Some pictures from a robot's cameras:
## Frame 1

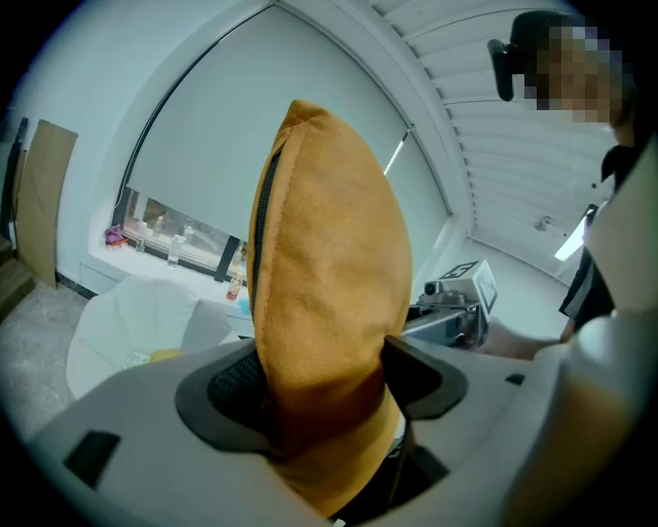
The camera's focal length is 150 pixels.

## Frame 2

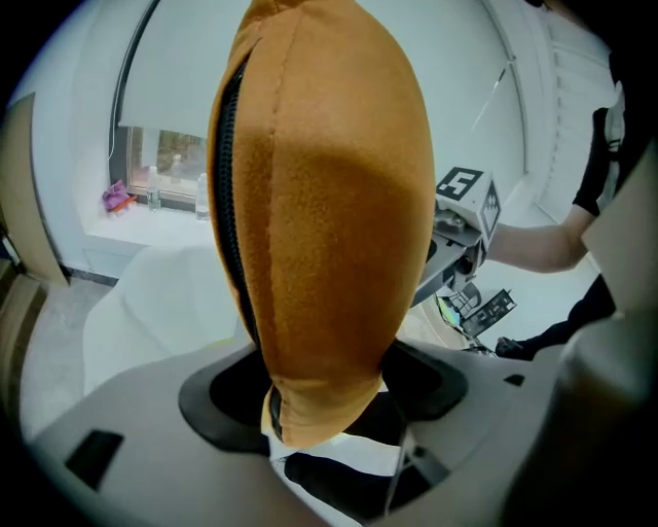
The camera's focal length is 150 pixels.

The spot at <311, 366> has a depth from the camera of 8.3 cm.
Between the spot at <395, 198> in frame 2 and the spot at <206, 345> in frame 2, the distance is 72.1 cm.
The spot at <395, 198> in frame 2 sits 5.8 cm from the camera.
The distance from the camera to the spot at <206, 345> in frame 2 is 46.1 cm.
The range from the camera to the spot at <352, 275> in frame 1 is 6.9 cm.
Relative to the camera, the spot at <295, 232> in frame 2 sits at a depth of 5.9 cm.
